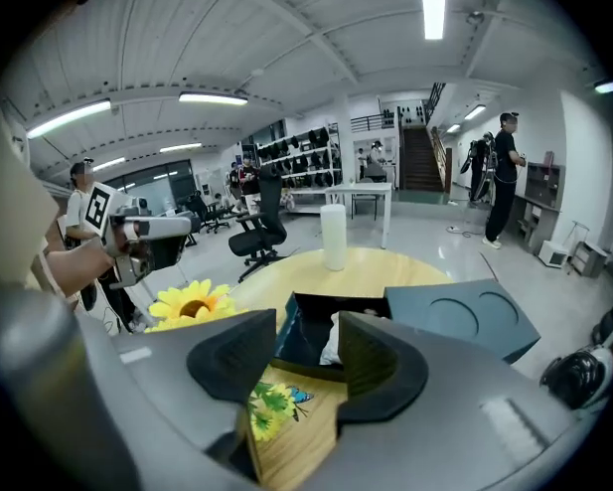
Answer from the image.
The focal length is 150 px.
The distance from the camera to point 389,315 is 0.19 m.
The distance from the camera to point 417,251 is 1.65 m.
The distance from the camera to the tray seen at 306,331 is 0.27 m.
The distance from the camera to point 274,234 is 1.48 m.
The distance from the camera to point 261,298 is 0.35 m.
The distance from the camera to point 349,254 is 0.49 m.
